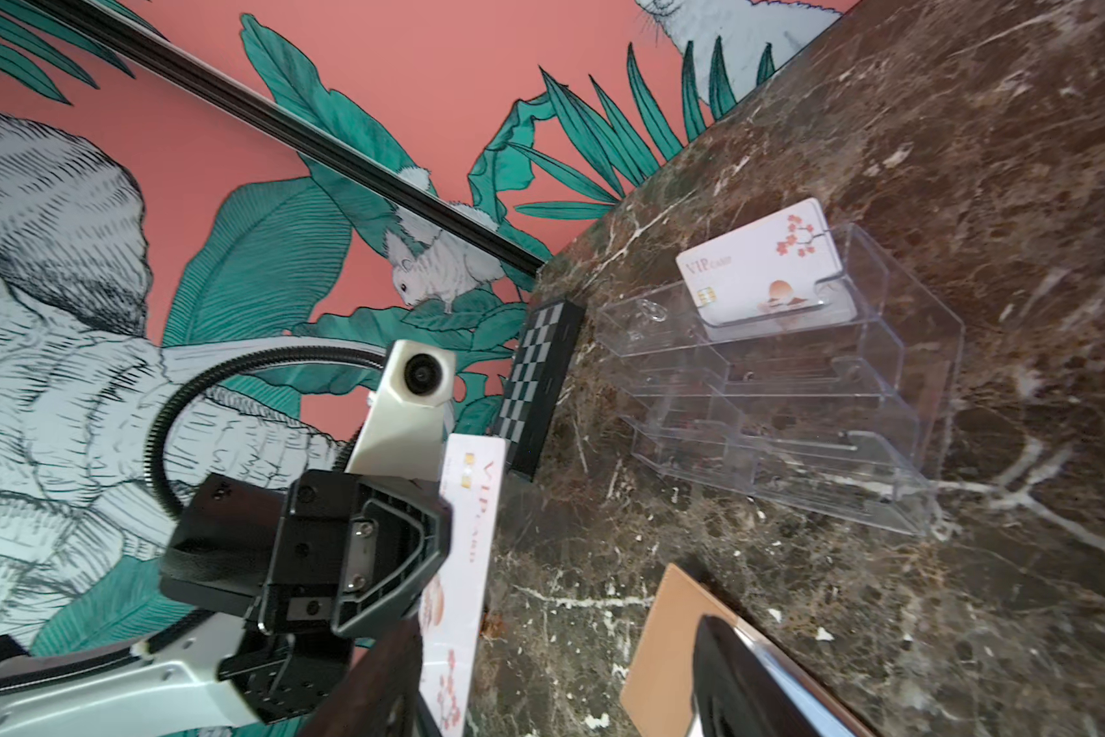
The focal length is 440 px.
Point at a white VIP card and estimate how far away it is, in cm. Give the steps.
Location: (755, 271)
Edge pixels: (693, 301), (834, 243)
Apparent span = sqrt((834 - 693)^2 + (301 - 243)^2) = 152 px
True span: about 8.3 cm
Depth = focal length * true span / apparent span = 440 * 8.3 / 152 = 24.0 cm
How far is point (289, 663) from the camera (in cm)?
26.4
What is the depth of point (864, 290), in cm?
18.6
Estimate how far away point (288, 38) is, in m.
0.608
